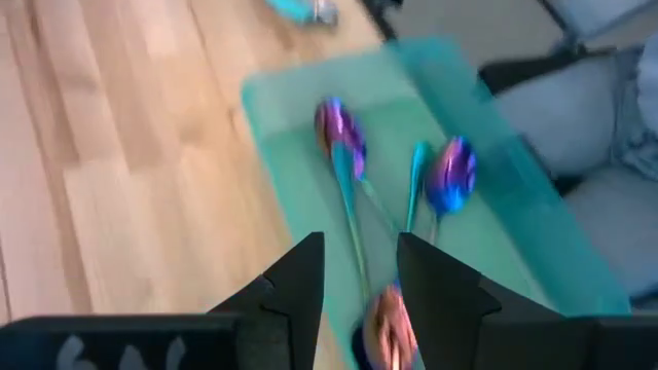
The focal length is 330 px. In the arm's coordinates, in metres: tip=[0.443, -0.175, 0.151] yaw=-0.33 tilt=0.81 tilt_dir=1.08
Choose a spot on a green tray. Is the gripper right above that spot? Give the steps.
Green tray: pixel (407, 85)
Spot straight below the gripper: (312, 302)
Gap right in the image ≈ 0.087 m
Gap up in the image ≈ 0.204 m
Image right, in the arm's axes = (cos(yaw), sin(yaw)) = (cos(-0.33), sin(-0.33)) = (0.946, -0.324)
Image up, in the arm's axes = (-sin(yaw), cos(yaw)) = (0.324, 0.946)
Move = gap right × image right + gap up × image up = 0.087 × (0.946, -0.324) + 0.204 × (0.324, 0.946) = (0.148, 0.165) m
New position = tip + move = (0.443, -0.175) + (0.148, 0.165) = (0.591, -0.010) m
Distance to move = √(0.148² + 0.165²) = 0.222 m
Lined up (within 0.02 m)? 0.222 ≥ 0.02, so no
